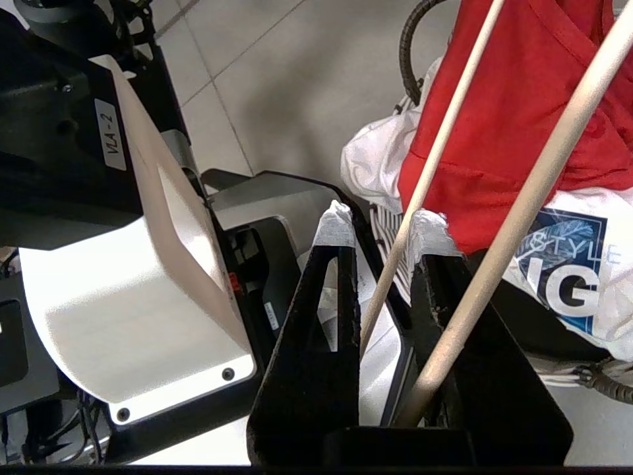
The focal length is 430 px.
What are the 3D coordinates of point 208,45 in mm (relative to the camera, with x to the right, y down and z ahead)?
(-307, -548, 1242)

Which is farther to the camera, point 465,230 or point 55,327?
point 465,230

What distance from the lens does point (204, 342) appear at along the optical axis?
336 mm

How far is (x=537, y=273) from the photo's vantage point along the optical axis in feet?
1.275

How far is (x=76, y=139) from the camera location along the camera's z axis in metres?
0.207

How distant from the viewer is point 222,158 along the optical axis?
117.4 centimetres

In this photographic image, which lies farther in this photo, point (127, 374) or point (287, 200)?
point (287, 200)

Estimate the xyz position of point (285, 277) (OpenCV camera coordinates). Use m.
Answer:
(-0.048, 0.063, 0.686)

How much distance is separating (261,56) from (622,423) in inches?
43.34

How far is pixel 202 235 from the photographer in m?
0.415

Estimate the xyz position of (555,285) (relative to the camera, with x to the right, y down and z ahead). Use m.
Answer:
(0.222, 0.045, 0.381)

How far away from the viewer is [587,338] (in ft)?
1.216

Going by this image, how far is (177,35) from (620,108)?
1.284 m

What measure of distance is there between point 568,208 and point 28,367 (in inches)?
19.96

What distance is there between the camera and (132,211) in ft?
0.684

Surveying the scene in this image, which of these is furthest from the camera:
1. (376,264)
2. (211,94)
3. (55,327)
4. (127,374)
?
(211,94)

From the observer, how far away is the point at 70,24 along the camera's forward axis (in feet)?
1.568

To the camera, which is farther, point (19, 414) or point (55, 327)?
point (19, 414)

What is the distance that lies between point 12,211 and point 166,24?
4.556 ft

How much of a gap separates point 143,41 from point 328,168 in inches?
19.17

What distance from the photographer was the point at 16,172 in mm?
169

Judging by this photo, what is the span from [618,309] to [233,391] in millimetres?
356

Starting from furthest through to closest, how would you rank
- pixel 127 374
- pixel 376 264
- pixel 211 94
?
pixel 211 94, pixel 376 264, pixel 127 374
